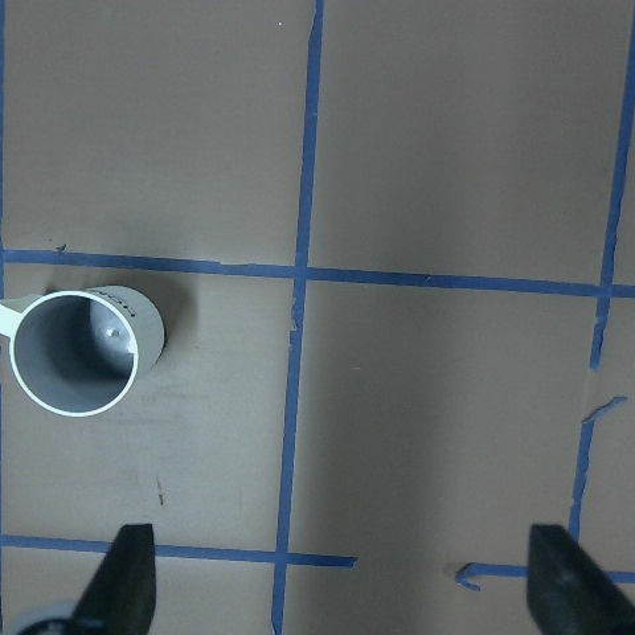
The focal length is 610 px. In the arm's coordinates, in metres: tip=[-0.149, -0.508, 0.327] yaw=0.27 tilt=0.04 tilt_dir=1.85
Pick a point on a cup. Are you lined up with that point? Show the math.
Cup: pixel (81, 344)
Where the gripper would land: (308, 360)
Gap right in the image ≈ -0.182 m
Gap up in the image ≈ 0.017 m
Image right, in the arm's axes = (cos(yaw), sin(yaw)) = (cos(0.27), sin(0.27)) = (0.964, 0.267)
Image up, in the arm's axes = (-sin(yaw), cos(yaw)) = (-0.267, 0.964)
Move = gap right · image right + gap up · image up = -0.182 · (0.964, 0.267) + 0.017 · (-0.267, 0.964) = (-0.180, -0.032) m
Goal = tip + move = (-0.149, -0.508) + (-0.180, -0.032) = (-0.329, -0.540) m
Length of the move = √((-0.180)² + (-0.032)²) = 0.183 m
Lined up (within 0.02 m)? 0.183 ≥ 0.02, so no
